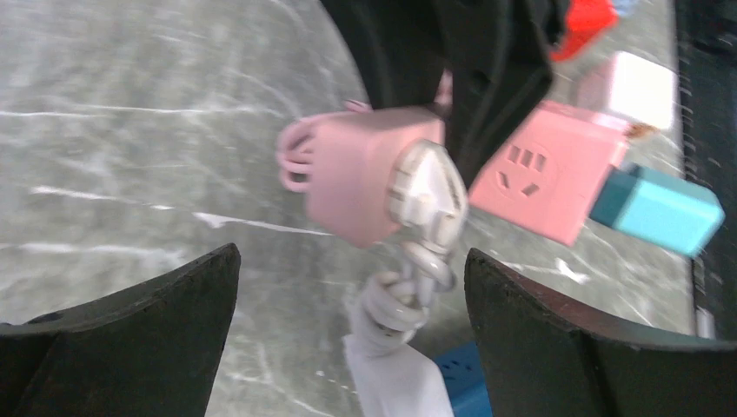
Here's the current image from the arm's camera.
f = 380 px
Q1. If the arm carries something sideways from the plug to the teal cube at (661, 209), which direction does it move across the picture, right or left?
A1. right

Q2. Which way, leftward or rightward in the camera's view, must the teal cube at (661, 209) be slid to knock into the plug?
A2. leftward

